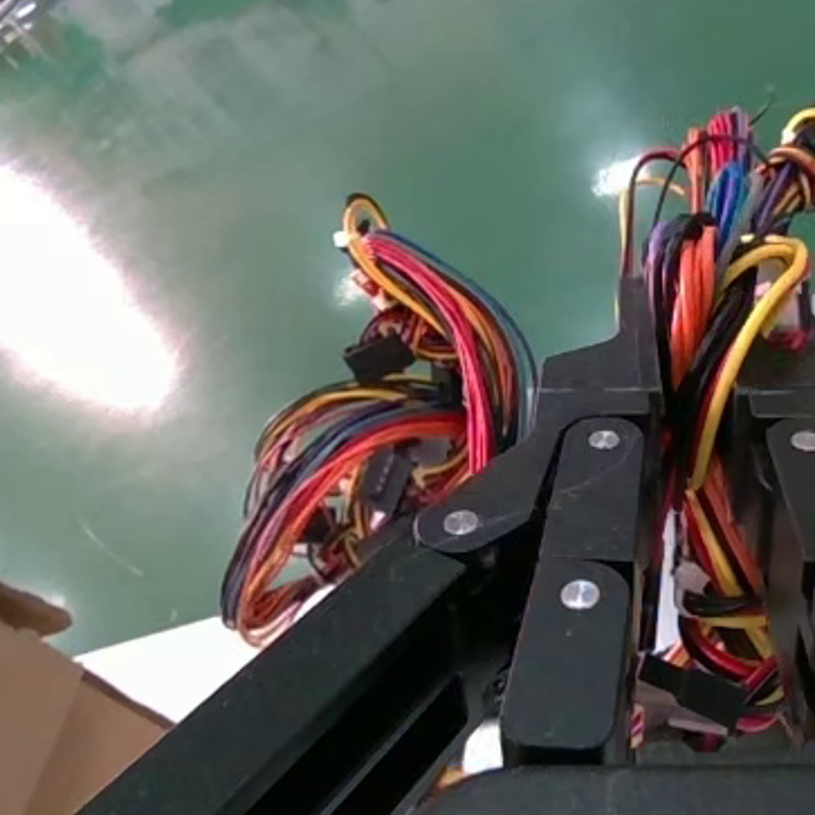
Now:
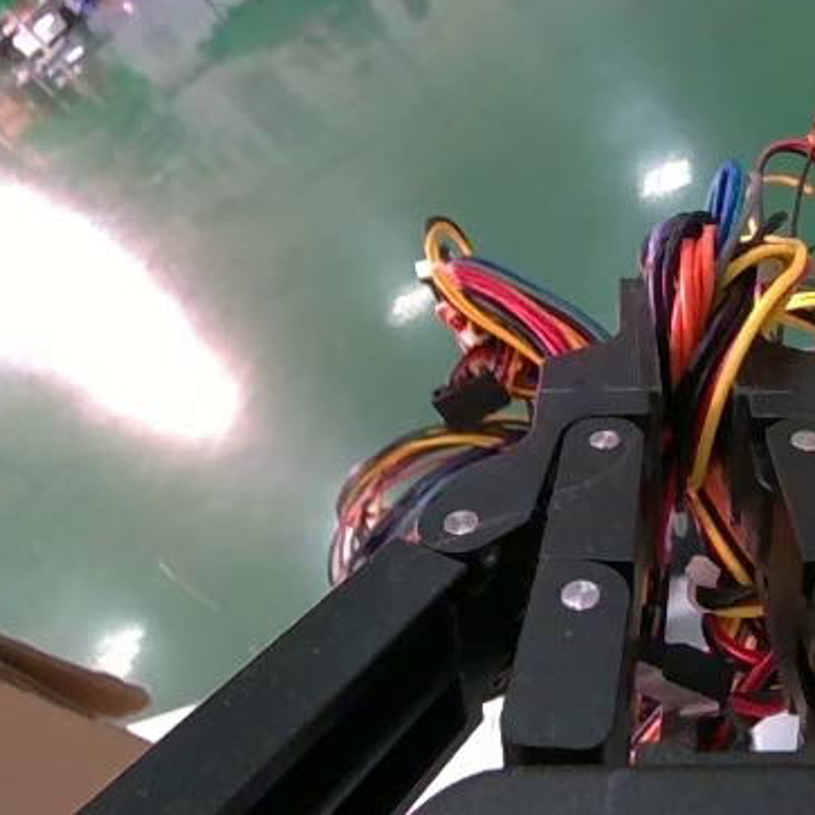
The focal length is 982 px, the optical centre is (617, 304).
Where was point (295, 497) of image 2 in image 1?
[224, 465]
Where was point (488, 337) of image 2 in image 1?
[396, 304]
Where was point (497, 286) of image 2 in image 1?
[404, 258]
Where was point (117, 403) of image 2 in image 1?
[51, 366]
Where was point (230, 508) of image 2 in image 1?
[160, 476]
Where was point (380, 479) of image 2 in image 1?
[297, 426]
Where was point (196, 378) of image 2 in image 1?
[133, 349]
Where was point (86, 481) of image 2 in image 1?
[14, 443]
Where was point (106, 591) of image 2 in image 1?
[27, 552]
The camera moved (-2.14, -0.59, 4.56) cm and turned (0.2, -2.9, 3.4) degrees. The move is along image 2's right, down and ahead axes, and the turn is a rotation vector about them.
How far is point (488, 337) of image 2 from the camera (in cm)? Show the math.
In image 1: (396, 304)
Lens distortion: small
Corrected for the turn = (396, 304) rotated by (-0.2, 2.9, -3.4) degrees = (448, 319)
Parallax in x = 448 - 488 = -40 px
Pixels from centre = 448 - 617 = -169 px
Depth = (focal length · move right - pixels from centre · move ahead) / parallax = (982 · (-2.14) - (-169) · 4.56) / (-40) = (-2101.48 - (-770.64)) / (-40) = -1330.84 / (-40) = 33.3 cm
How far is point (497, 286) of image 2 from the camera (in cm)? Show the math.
In image 1: (404, 258)
Lens distortion: small
Corrected for the turn = (404, 258) rotated by (-0.2, 2.9, -3.4) degrees = (453, 273)
Parallax in x = 453 - 497 = -44 px
Pixels from centre = 453 - 617 = -164 px
Depth = (focal length · move right - pixels from centre · move ahead) / parallax = (982 · (-2.14) - (-164) · 4.56) / (-44) = (-2101.48 - (-747.84)) / (-44) = -1353.64 / (-44) = 30.8 cm
